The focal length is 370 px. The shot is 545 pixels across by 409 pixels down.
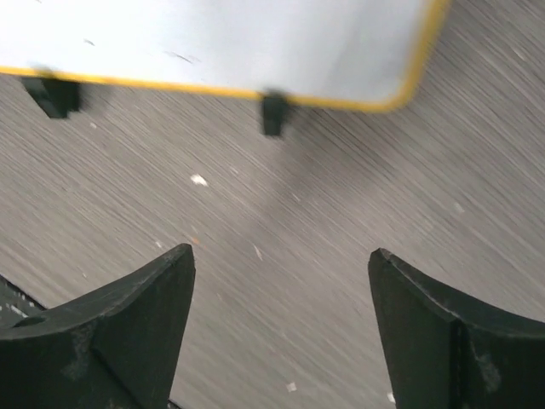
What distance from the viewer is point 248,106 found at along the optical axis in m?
0.23

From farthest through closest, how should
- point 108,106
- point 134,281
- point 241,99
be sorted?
point 108,106 > point 241,99 > point 134,281

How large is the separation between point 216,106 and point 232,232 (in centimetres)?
8.7

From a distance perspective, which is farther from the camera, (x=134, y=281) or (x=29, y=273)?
(x=29, y=273)

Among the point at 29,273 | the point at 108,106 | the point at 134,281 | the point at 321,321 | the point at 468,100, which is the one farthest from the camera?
the point at 29,273

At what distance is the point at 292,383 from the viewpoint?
0.980 ft

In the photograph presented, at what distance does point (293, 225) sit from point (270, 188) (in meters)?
0.03

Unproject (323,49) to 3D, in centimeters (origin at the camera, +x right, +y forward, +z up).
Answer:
(2.2, 16.1, 6.8)

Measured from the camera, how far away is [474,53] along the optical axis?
194 millimetres

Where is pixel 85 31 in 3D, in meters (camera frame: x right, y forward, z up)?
(-0.091, 0.183, 0.084)

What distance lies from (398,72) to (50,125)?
236 millimetres

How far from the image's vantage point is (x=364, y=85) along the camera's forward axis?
0.18 meters

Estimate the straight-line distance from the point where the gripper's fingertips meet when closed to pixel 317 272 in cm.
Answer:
11.7

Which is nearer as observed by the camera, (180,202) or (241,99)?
(241,99)

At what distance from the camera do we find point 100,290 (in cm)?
10.0

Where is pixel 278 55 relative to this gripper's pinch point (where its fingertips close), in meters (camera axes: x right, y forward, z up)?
(-0.001, 0.021, 0.089)

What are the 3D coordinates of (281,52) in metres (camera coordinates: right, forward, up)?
(0.004, 0.168, 0.069)

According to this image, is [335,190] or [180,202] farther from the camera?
[180,202]

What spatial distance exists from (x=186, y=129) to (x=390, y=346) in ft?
0.61

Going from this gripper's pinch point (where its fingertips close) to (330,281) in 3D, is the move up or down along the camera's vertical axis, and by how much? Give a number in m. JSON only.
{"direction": "down", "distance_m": 0.035}

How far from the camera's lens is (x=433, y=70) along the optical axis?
20.1cm

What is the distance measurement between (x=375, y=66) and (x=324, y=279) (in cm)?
15.0

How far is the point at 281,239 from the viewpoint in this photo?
25.7 cm

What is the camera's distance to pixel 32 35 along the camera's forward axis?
7.67 inches

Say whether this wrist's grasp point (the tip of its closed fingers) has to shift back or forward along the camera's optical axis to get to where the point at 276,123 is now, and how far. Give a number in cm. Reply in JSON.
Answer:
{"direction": "forward", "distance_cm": 5.7}

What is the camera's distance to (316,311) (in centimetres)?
27.0
